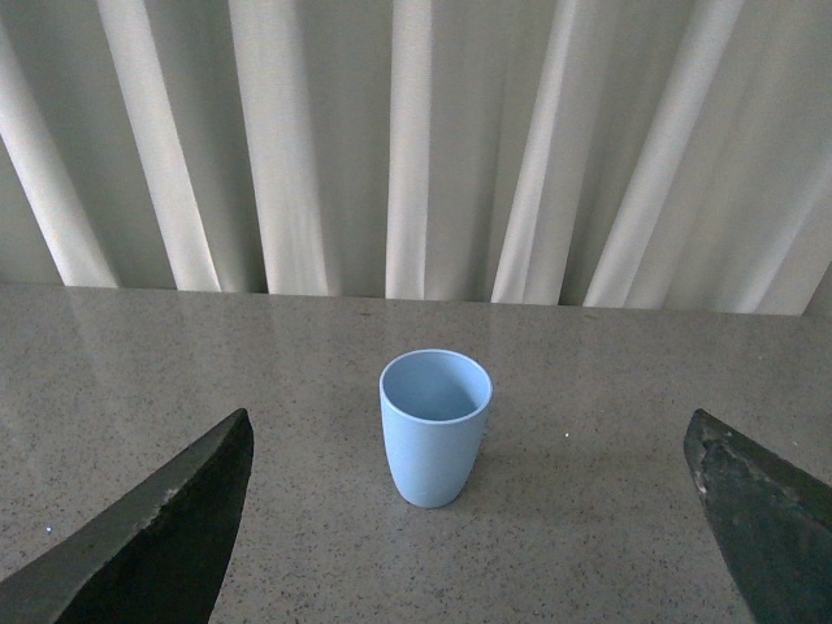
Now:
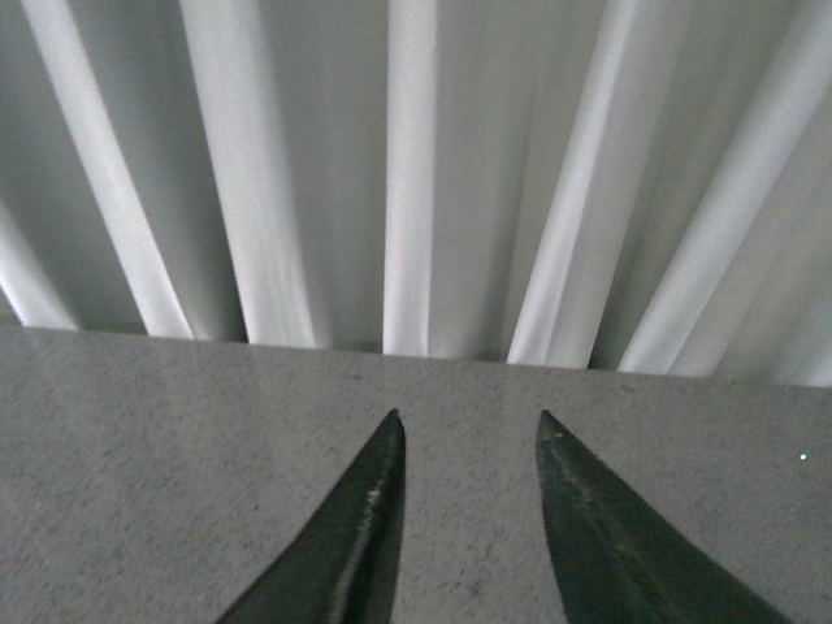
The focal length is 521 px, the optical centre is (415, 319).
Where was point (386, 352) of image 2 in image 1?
[389, 296]
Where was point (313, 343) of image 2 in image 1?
[326, 289]
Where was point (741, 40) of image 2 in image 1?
[661, 27]
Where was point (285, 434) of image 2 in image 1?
[311, 354]
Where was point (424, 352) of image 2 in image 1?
[421, 293]
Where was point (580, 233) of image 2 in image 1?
[546, 182]
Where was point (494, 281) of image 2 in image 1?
[478, 231]
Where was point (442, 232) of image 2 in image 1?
[436, 185]
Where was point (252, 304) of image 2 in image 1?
[275, 256]
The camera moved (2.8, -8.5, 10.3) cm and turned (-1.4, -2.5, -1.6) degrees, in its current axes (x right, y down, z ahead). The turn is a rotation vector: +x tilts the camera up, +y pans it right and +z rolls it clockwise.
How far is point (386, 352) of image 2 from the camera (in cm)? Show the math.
Match in image 1: (389, 296)
Lens distortion: small
Without the rotation = (389, 296) rotated by (1.4, 2.5, 1.6) degrees = (413, 283)
Disparity in y = 283 − 352 = -69 px
Pixels from centre = 283 − 319 = -36 px
Depth = (focal length × move down − pixels from centre × move ahead) / disparity = (521 × (-8.5) − (-36) × 10.3) / (-69) = (-4428.5 − (-370.8)) / (-69) = -4057.7 / (-69) = 58.8 cm
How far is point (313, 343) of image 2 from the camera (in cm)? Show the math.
Match in image 1: (326, 289)
Lens distortion: small
Without the rotation = (326, 289) rotated by (1.4, 2.5, 1.6) degrees = (350, 274)
Disparity in y = 274 − 343 = -69 px
Pixels from centre = 274 − 319 = -45 px
Depth = (focal length × move down − pixels from centre × move ahead) / disparity = (521 × (-8.5) − (-45) × 10.3) / (-69) = (-4428.5 − (-463.5)) / (-69) = -3965 / (-69) = 57.5 cm
